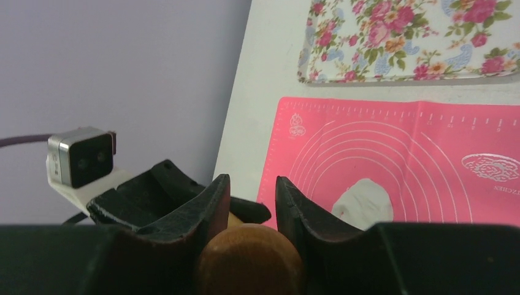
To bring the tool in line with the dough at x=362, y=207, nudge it right.
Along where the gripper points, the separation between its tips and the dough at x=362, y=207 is 76 mm.
